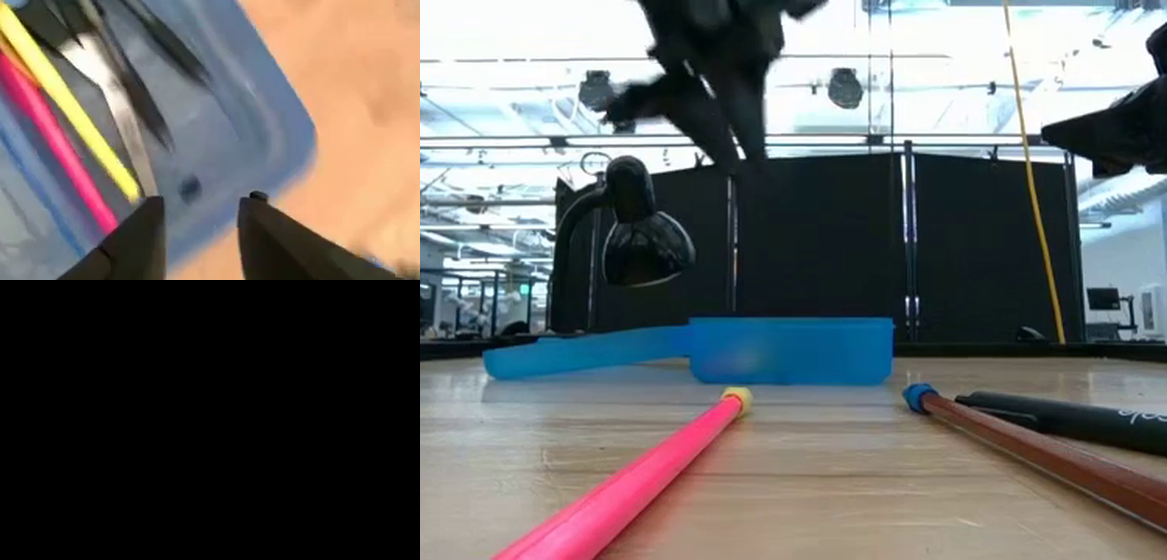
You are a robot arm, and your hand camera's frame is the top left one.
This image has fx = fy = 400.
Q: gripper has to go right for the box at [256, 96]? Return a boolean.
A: true
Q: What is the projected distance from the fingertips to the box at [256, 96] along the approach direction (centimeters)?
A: 15.5
